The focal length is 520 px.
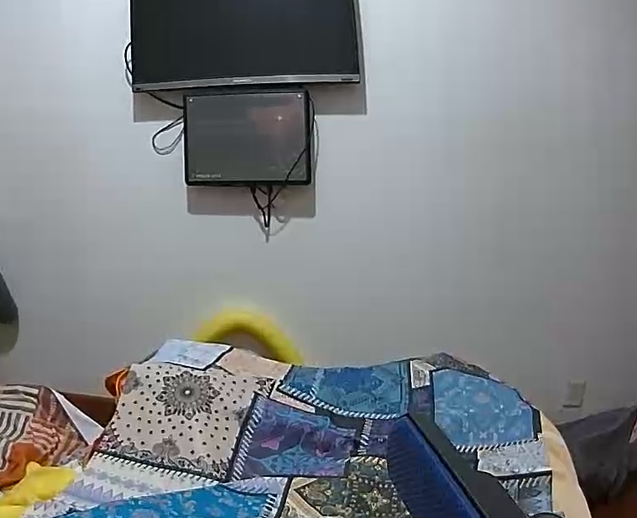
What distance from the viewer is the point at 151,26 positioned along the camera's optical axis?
1.503m

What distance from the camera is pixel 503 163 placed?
5.303 feet

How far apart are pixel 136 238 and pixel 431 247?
0.980 metres

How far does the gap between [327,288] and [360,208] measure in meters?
0.275

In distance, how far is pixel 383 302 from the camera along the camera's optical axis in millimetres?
1688

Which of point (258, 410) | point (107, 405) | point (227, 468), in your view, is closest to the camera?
point (227, 468)

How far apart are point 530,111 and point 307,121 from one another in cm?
76.2

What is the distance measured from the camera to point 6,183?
1.639 m

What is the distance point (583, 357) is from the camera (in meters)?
1.704

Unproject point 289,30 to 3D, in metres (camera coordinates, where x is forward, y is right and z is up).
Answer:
(1.505, -0.057, 0.702)

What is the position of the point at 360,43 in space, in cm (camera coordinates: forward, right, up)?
(156.9, 16.7, 67.9)

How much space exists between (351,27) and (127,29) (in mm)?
755

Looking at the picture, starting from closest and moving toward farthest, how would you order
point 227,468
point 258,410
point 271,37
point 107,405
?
point 227,468 < point 258,410 < point 107,405 < point 271,37

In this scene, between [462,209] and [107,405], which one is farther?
[462,209]

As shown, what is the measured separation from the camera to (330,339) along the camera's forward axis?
170.8 cm

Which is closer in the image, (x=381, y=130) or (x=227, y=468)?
(x=227, y=468)

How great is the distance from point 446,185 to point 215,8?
0.916 metres

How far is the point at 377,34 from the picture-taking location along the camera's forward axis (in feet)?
5.144

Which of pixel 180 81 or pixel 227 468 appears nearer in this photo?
pixel 227 468

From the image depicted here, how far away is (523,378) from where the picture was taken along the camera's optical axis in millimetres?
1718

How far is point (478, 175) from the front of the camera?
63.91 inches

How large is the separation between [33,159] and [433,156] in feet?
4.530

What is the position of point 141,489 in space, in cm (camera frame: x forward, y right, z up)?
(68.5, -24.7, -34.5)
